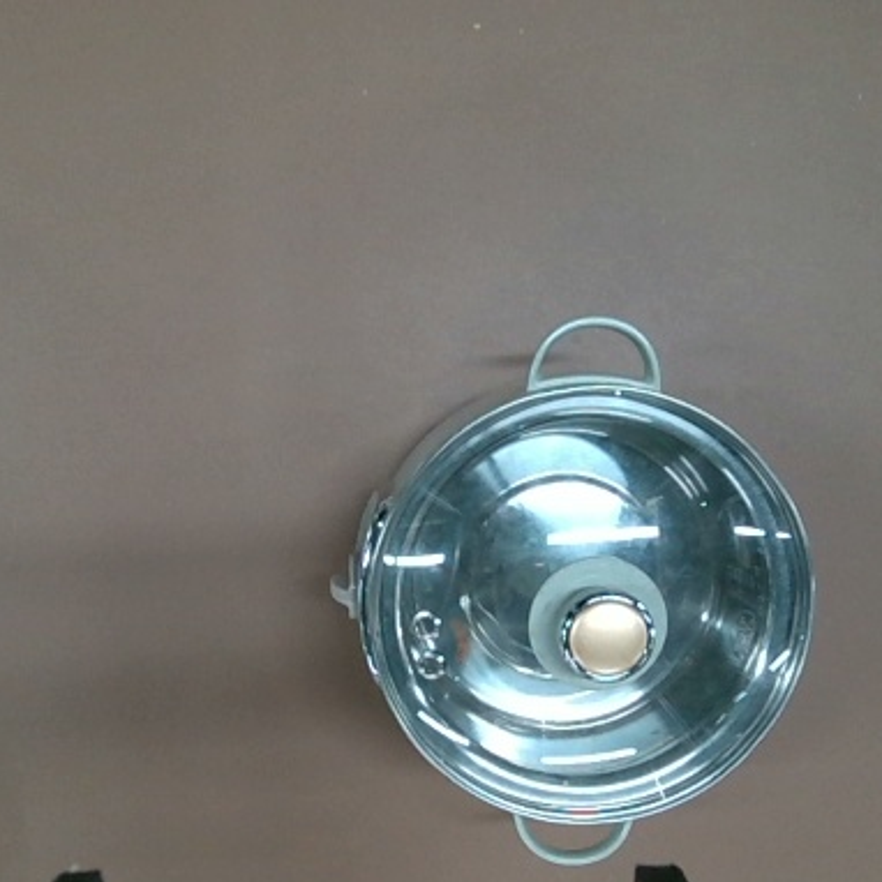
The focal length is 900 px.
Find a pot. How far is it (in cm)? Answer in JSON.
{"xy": [576, 587], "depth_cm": 44.8}
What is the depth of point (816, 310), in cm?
58.6
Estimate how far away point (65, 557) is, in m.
0.608
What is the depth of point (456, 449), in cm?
47.4
